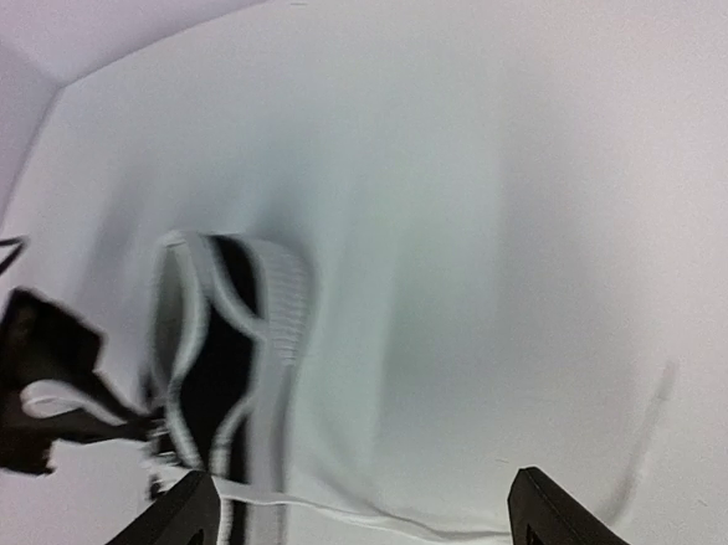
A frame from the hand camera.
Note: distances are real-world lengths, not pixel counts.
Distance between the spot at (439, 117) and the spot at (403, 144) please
~3.0 centimetres
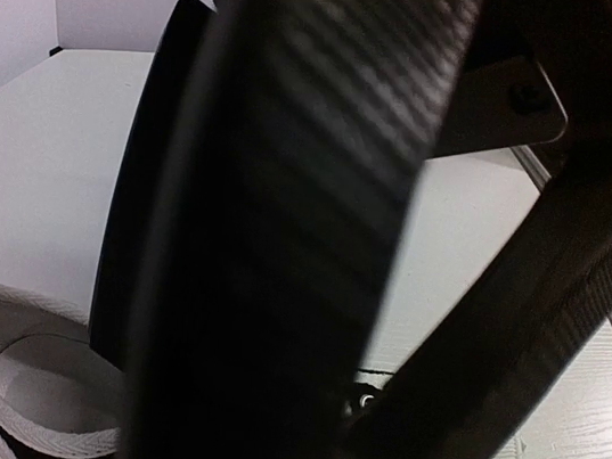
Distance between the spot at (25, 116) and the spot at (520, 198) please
~55.2 centimetres
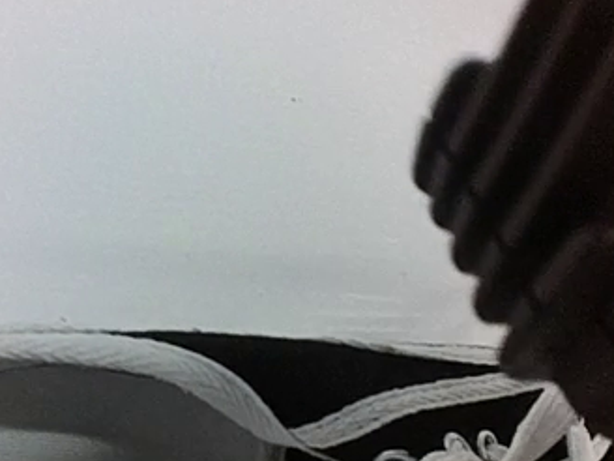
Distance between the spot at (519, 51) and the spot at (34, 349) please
~9.1 centimetres
